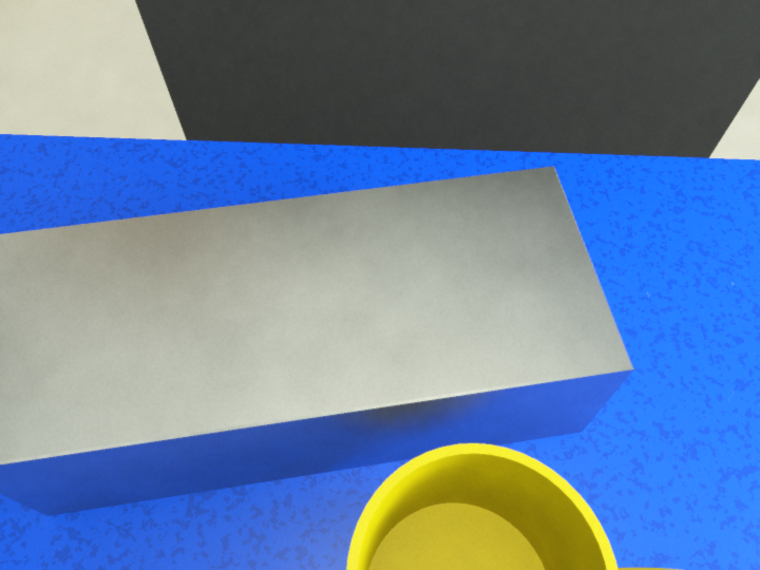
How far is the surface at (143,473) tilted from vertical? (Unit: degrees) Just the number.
0
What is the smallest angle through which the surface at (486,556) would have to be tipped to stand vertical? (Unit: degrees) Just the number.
90
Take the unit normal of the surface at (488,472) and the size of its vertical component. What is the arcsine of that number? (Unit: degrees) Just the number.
0
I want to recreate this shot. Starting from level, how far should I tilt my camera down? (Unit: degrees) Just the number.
59
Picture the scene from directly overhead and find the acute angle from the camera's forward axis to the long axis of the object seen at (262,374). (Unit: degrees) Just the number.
81
